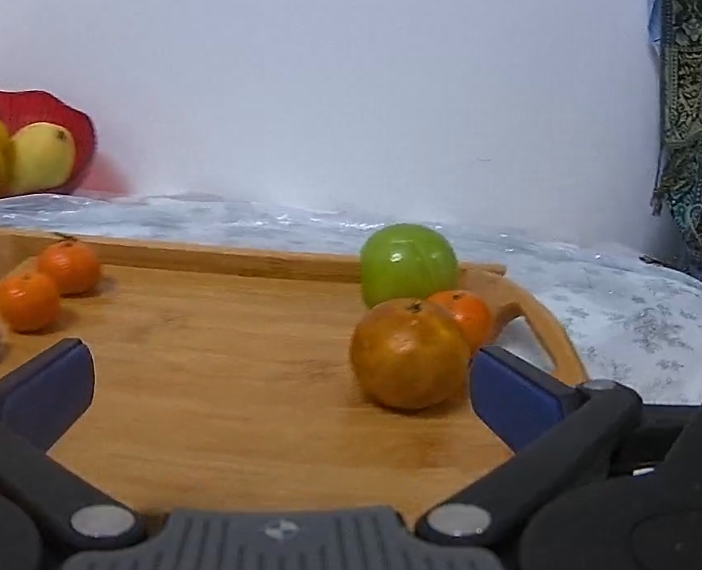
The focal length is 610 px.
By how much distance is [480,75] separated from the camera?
0.70m

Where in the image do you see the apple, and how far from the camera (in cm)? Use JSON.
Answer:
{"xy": [407, 263], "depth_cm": 33.6}

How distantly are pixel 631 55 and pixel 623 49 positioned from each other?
0.01 meters

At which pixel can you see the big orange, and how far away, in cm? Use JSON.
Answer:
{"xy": [409, 353], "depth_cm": 25.7}

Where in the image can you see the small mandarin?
(464,314)

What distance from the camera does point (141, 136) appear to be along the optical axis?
73.4 cm

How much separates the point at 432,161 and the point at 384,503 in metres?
0.58

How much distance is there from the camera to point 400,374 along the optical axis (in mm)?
258

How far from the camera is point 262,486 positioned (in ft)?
0.73

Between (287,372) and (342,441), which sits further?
(287,372)

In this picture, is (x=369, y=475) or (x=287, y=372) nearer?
(x=369, y=475)

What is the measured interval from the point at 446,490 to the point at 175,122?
24.83 inches

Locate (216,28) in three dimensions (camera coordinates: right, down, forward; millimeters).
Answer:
(-162, -313, 687)

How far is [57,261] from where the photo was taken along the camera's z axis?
1.123ft

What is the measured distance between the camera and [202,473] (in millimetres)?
225

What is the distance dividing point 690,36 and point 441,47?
1.074ft

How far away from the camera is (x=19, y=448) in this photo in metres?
0.07

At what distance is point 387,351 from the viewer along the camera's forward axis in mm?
260

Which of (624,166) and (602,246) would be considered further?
(624,166)

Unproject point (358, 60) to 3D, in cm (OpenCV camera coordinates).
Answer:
(1.2, -26.9, 69.9)
